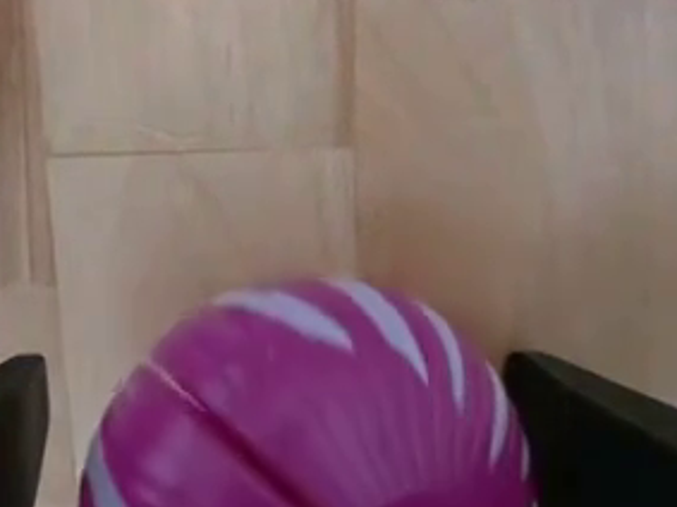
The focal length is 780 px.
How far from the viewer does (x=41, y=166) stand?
114mm

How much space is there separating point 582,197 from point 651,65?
0.059ft

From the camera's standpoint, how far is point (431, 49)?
0.345ft

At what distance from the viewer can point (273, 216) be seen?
0.112 m

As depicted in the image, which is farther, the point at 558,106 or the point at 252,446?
the point at 558,106

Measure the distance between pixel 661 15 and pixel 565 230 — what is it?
0.028 m

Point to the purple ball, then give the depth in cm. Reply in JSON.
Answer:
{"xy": [309, 469], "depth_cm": 7.8}

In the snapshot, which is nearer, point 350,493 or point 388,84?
point 350,493

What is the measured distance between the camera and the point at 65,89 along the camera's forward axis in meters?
0.111

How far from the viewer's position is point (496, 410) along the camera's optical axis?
9.1cm

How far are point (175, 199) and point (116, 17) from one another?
28 mm

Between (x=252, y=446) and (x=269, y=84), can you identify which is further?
(x=269, y=84)

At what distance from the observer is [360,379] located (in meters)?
0.083

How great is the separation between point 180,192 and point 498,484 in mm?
58

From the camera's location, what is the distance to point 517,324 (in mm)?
112

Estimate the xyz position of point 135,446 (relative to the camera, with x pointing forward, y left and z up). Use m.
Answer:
(0.079, 0.021, -0.020)

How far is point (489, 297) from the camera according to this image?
0.112 metres

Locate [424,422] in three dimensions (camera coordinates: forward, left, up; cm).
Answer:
(8.4, -0.9, -1.8)
